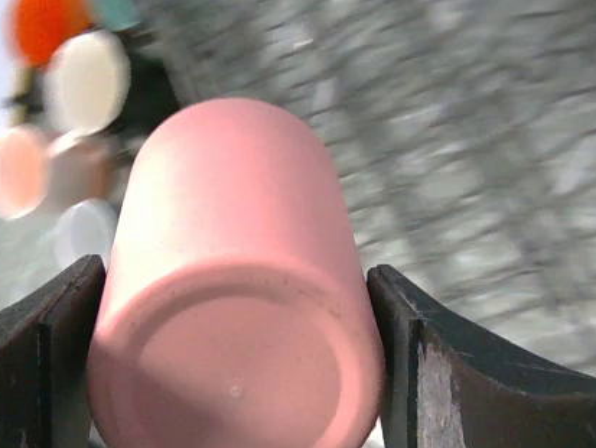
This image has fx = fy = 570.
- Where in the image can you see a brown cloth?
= Not visible
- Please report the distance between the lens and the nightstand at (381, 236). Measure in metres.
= No nightstand visible
